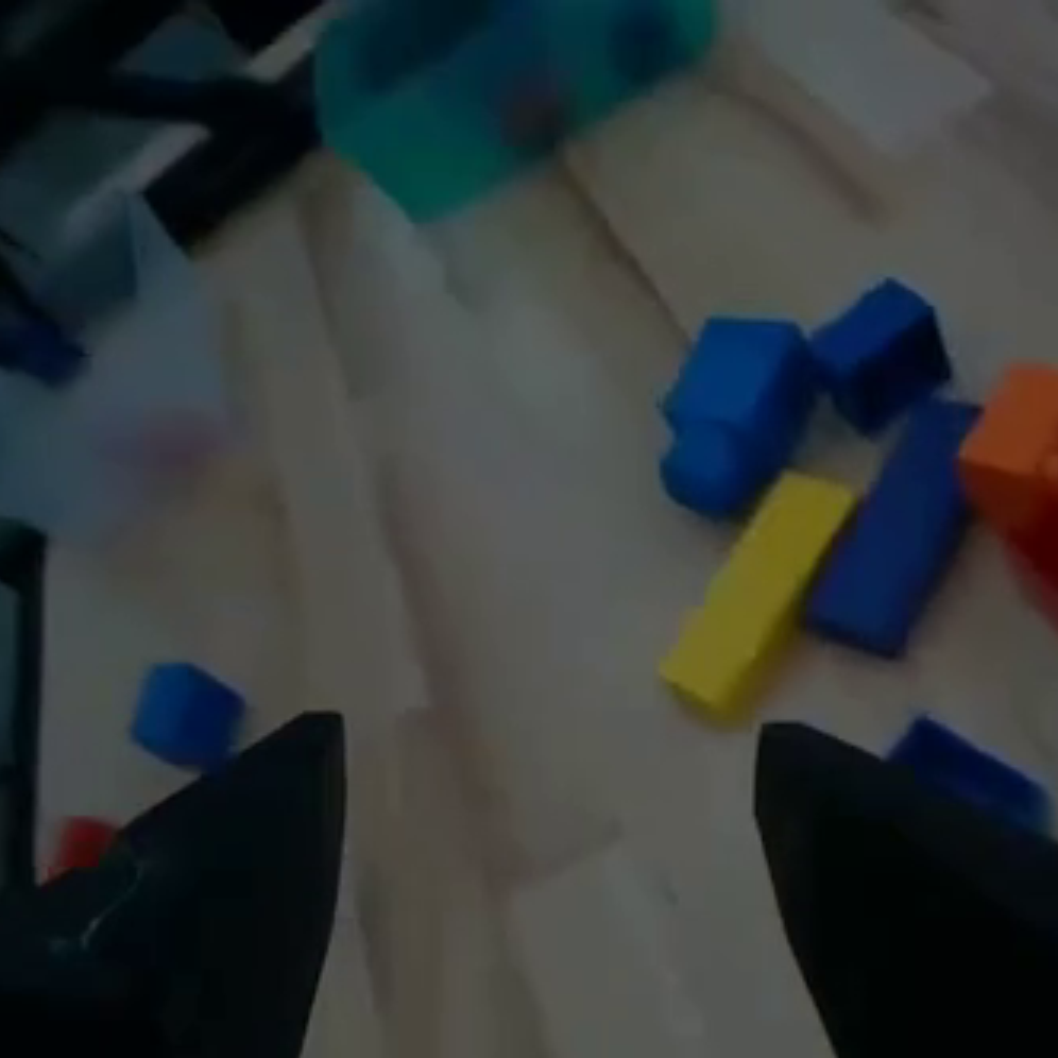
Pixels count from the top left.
Prompt: If the camera pans steadily, which direction, left or right, keeps the small blue square block located at column 183, row 721 in view the longest? Return JSON.
Response: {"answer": "left"}

Prompt: If the camera were centred on the small blue square block located at column 183, row 721 and should pan to centre the yellow block located at column 744, row 623, which pan direction would be an error, left or right? Return JSON.
Response: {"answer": "left"}

